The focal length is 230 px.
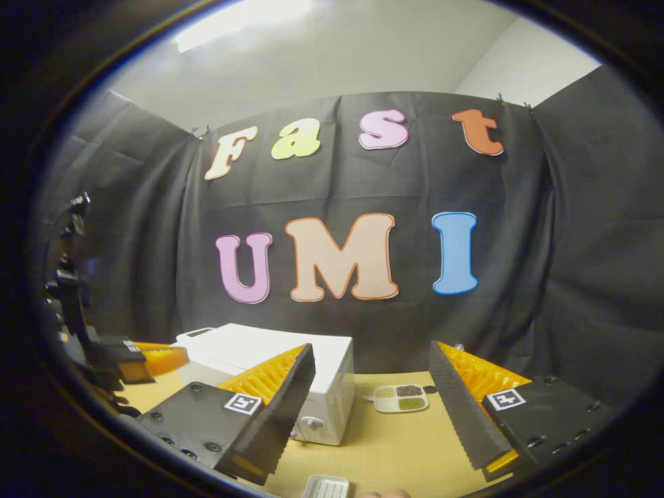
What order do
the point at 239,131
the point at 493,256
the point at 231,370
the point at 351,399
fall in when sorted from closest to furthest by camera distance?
the point at 231,370 < the point at 351,399 < the point at 493,256 < the point at 239,131

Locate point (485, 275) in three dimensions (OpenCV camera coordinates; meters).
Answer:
(0.521, 0.105, 0.620)

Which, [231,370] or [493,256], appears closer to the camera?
[231,370]

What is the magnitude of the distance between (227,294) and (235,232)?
301mm

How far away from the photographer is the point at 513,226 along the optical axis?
57.1 cm

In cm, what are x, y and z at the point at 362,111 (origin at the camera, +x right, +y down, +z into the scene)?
(10.0, -68.1, 77.5)

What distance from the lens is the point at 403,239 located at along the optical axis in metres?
0.70

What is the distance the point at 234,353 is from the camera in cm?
45.5

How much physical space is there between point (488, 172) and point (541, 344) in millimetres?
803

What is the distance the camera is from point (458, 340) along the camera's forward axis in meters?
0.64

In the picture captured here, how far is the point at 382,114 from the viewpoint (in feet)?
2.47

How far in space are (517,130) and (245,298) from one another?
1398 mm

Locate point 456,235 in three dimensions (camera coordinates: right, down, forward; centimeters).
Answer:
(41.1, -5.3, 65.2)

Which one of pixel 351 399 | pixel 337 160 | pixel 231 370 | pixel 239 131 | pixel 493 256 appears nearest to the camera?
pixel 231 370

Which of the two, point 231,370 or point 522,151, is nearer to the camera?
point 231,370

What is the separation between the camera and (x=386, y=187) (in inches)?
28.46

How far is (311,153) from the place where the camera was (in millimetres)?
811

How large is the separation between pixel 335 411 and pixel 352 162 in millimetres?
865

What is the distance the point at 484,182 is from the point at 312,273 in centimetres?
73.0

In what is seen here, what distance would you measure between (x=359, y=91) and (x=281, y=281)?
1.08m

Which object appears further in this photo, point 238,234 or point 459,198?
point 238,234

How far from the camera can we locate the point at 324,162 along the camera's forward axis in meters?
0.79

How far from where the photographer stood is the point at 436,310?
66.6cm
